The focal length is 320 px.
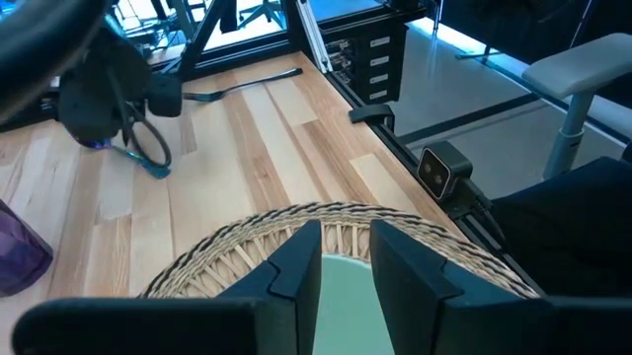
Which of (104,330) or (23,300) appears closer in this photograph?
(104,330)

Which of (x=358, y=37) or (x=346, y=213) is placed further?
(x=358, y=37)

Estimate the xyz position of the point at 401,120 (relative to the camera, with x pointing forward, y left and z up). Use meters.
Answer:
(1.823, -0.475, 0.343)

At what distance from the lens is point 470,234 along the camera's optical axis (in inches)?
12.37

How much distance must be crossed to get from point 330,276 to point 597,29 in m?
2.20

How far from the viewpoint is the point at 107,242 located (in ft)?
1.17

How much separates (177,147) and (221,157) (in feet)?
0.26

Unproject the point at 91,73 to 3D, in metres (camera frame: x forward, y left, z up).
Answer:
(0.292, 0.209, 0.099)

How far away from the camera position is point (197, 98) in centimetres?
54.8

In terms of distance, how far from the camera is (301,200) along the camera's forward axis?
1.204 ft

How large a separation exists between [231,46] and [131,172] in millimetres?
335

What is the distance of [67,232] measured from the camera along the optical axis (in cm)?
37.1

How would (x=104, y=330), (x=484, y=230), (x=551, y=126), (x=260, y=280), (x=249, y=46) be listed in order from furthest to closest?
(x=551, y=126)
(x=249, y=46)
(x=484, y=230)
(x=260, y=280)
(x=104, y=330)

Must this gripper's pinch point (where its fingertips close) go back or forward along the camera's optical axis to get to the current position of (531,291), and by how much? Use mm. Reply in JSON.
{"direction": "forward", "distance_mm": 152}

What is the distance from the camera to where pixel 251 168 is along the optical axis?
41.6 cm

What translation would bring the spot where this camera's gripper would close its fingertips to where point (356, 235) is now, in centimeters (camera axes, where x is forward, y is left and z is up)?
(21.7, -2.9, -3.6)

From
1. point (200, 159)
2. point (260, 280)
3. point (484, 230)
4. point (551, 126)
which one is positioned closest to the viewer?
point (260, 280)

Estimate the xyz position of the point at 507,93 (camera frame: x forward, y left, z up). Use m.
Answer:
(1.908, -1.136, 0.528)

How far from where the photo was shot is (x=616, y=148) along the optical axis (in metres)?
1.53

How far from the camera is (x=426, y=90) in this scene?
79.54 inches

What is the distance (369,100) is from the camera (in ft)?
2.54

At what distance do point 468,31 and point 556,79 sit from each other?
2.17 meters

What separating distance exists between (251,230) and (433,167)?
0.20m

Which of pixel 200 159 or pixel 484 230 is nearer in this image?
pixel 484 230

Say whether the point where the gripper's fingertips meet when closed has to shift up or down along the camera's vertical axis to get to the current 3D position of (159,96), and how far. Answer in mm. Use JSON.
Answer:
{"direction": "up", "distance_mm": 113}

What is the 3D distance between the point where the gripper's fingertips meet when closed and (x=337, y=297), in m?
0.13

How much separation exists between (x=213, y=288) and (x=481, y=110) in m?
1.89
